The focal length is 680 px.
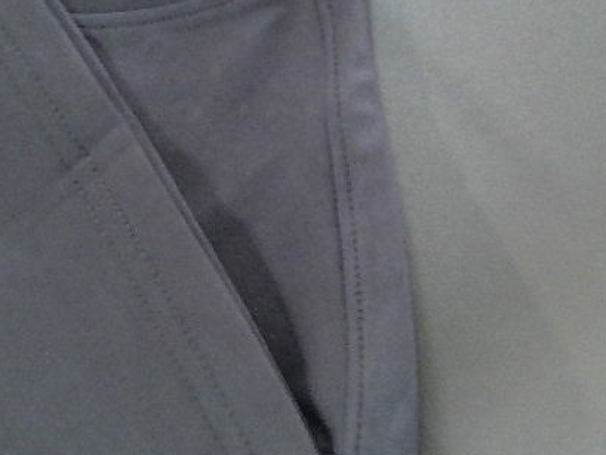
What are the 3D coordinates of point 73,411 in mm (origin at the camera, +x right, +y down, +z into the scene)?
(-65, 52, 191)

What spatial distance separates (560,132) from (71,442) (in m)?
0.158

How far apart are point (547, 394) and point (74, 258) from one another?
134 mm

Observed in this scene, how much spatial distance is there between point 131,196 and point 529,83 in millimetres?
112

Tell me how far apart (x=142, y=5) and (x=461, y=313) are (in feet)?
0.407

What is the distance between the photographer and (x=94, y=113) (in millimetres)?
196

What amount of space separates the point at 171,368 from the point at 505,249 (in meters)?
0.095

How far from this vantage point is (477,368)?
182mm

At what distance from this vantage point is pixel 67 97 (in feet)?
0.647

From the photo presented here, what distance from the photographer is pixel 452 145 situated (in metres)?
0.184

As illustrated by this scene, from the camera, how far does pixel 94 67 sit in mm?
198

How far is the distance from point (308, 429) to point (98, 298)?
0.068m

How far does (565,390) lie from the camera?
18.0 centimetres

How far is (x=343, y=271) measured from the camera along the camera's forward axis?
0.184 metres

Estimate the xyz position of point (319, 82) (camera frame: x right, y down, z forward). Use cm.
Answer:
(0.4, -4.0, 18.9)

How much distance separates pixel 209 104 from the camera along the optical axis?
19.5 cm

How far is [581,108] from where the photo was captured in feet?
0.597

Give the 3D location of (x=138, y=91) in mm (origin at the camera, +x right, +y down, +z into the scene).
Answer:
(-48, -40, 198)
